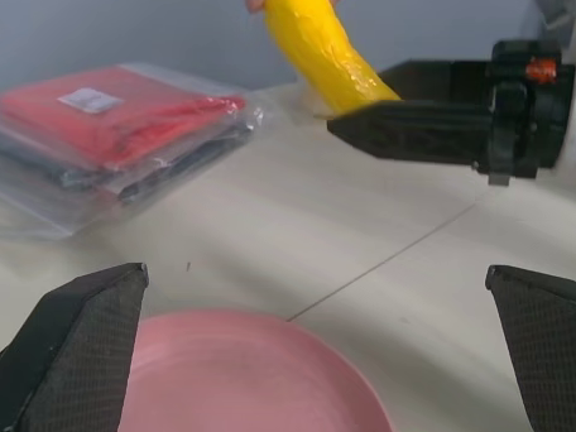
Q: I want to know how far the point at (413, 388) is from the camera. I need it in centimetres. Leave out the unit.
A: 32.8
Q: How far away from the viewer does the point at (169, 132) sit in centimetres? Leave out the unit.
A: 51.0
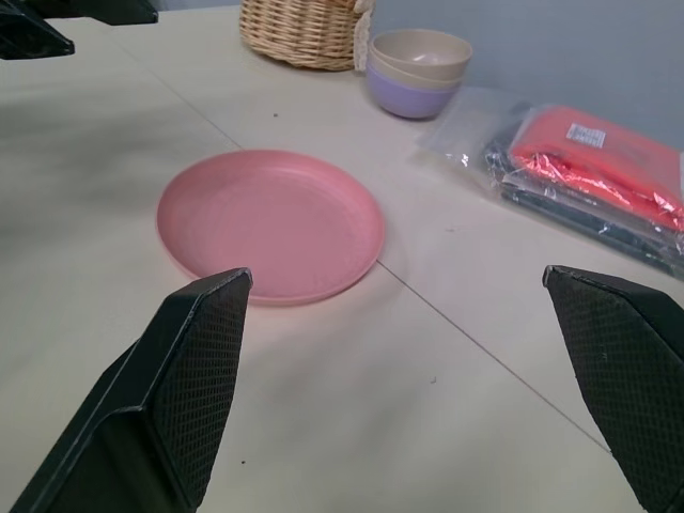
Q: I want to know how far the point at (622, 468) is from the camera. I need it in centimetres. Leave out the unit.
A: 7.4
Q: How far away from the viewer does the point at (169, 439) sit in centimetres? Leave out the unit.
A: 6.1
